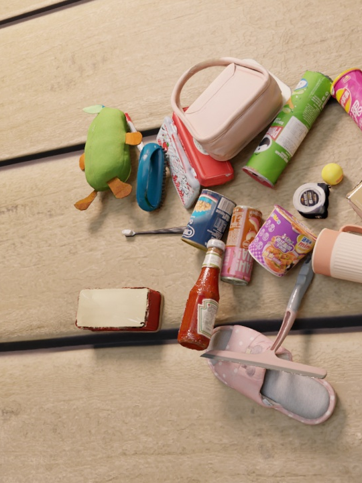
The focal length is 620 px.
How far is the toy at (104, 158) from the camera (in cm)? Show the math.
Opposite edges: (106, 107), (85, 209)
True size ~ 22.9 cm
Size in pixels = sqrt((106 - 85)**2 + (209 - 107)**2) = 104 px
Distance = focal length * true size / size in pixels = 620 * 22.9 / 104 = 136.5 cm
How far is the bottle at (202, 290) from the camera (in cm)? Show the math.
Opposite edges: (220, 240), (191, 349)
True size ~ 20.6 cm
Size in pixels = sqrt((220 - 191)**2 + (349 - 240)**2) = 113 px
Distance = focal length * true size / size in pixels = 620 * 20.6 / 113 = 113.0 cm
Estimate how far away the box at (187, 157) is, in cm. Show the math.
Opposite edges: (167, 116), (214, 186)
True size ~ 17.6 cm
Size in pixels = sqrt((214 - 167)**2 + (186 - 116)**2) = 84 px
Distance = focal length * true size / size in pixels = 620 * 17.6 / 84 = 129.9 cm
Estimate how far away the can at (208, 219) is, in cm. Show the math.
Opposite edges: (220, 193), (196, 247)
True size ~ 11.6 cm
Size in pixels = sqrt((220 - 196)**2 + (247 - 193)**2) = 59 px
Distance = focal length * true size / size in pixels = 620 * 11.6 / 59 = 121.9 cm
